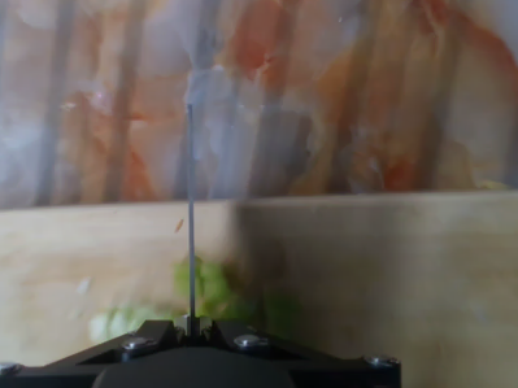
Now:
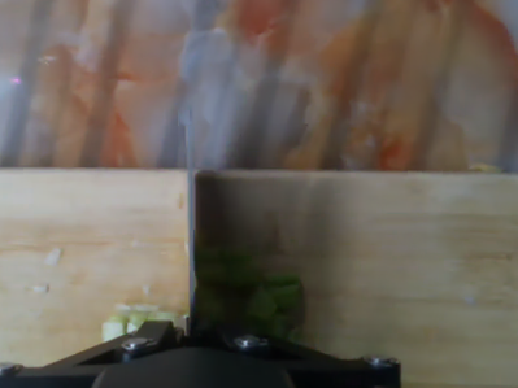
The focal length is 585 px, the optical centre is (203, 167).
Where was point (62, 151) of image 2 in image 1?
[88, 188]
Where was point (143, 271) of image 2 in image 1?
[163, 297]
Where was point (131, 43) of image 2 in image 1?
[141, 86]
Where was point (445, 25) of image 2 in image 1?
[442, 45]
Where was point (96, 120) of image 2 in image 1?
[115, 158]
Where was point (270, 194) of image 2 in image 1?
[275, 221]
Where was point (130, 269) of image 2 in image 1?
[151, 295]
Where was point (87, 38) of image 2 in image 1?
[101, 84]
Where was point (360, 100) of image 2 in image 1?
[360, 125]
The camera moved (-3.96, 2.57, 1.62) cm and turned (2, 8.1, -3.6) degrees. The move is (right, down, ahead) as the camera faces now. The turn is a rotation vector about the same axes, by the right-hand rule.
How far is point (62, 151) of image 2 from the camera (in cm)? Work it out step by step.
Same point in image 1: (88, 188)
Lens distortion: small
Corrected for the turn = (88, 188) rotated by (-2, -8.1, 3.6) degrees = (-3, 199)
Parallax in x = -3 − 62 = -65 px
Pixels from centre = -3 − 203 = -206 px
Depth = (focal length × move right − pixels from centre × move ahead) / parallax = (585 × (-3.96) − (-206) × 1.62) / (-65) = (-2316.6 − (-333.72)) / (-65) = -1982.88 / (-65) = 30.5 cm
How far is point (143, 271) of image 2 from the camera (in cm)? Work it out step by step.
Same point in image 1: (163, 297)
Lens distortion: small
Corrected for the turn = (163, 297) rotated by (-2, -8.1, 3.6) degrees = (69, 316)
Parallax in x = 69 − 143 = -74 px
Pixels from centre = 69 − 203 = -134 px
Depth = (focal length × move right − pixels from centre × move ahead) / parallax = (585 × (-3.96) − (-134) × 1.62) / (-74) = (-2316.6 − (-217.08)) / (-74) = -2099.52 / (-74) = 28.4 cm
